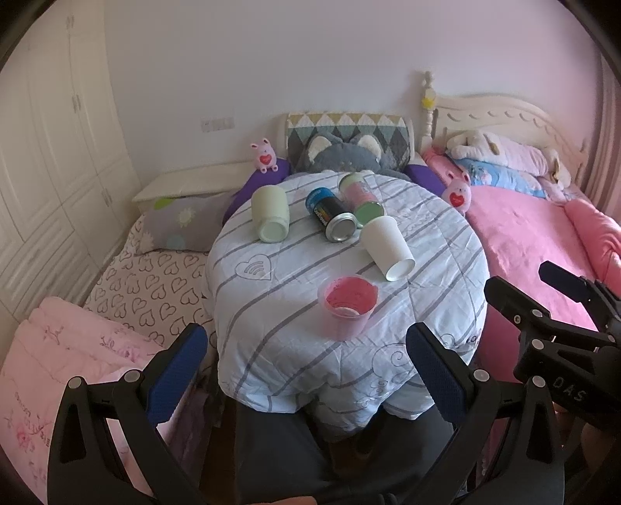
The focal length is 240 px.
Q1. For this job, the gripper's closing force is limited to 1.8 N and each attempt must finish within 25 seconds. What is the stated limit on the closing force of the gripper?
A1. 1.8 N

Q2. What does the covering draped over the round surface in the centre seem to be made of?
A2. It seems to be made of soft, quilted fabric.

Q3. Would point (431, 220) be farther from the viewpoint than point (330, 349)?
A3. Yes

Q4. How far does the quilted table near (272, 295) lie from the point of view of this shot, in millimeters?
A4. Depth: 354 mm.

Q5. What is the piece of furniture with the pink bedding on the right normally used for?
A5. It is normally used for sleeping or resting.

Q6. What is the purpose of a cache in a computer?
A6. A cache stores frequently used data so that it can be accessed more quickly.

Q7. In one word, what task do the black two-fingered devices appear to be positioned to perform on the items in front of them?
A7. Grasping

